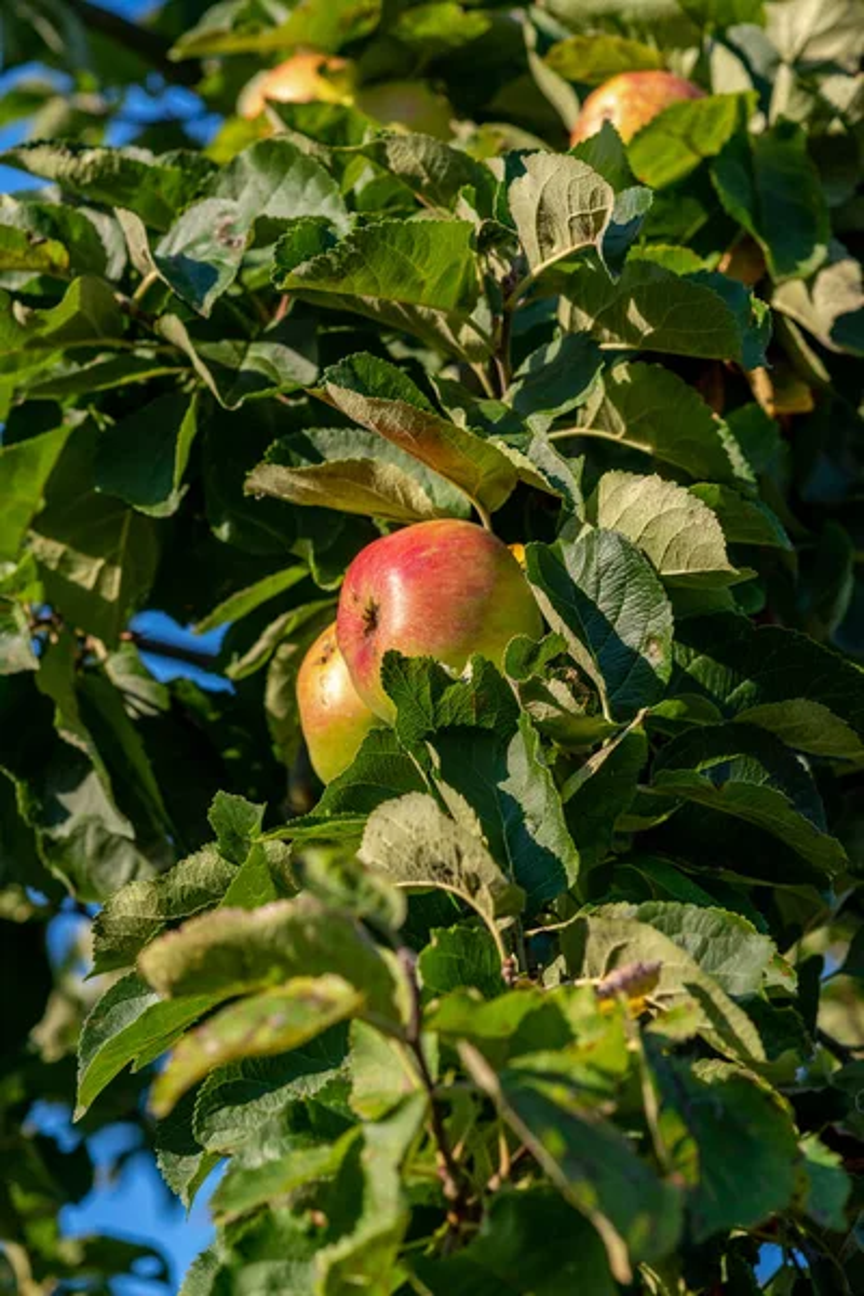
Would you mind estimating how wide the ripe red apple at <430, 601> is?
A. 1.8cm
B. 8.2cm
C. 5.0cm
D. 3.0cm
B
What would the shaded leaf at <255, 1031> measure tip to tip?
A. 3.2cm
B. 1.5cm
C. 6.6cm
C
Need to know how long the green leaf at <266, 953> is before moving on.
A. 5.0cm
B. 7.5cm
B
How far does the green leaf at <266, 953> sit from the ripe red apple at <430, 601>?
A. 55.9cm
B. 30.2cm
B
